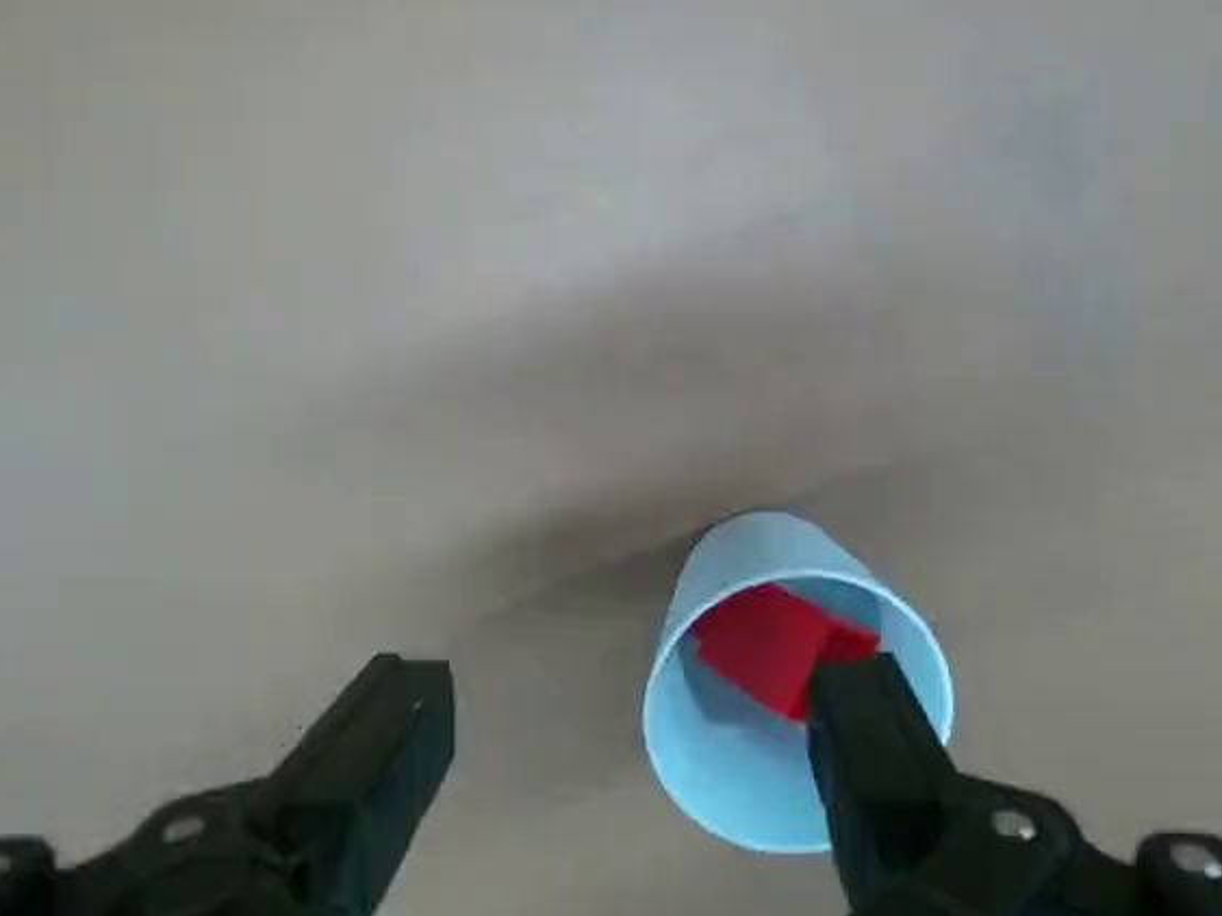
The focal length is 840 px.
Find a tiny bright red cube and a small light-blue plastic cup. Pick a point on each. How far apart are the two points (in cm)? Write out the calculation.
Tiny bright red cube: pixel (773, 645), depth ≈ 23.4 cm
Small light-blue plastic cup: pixel (739, 786), depth ≈ 23.0 cm
Offset in the image plane ≈ 3.9 cm
Depth offset = 23.4 − 23.0 = 0.4 cm
Distance = √(offset in the image plane² + depth offset²) = √(3.9² + 0.4²) = 3.9 cm
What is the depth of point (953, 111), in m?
0.263
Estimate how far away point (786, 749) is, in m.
0.249
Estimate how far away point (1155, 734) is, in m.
0.302
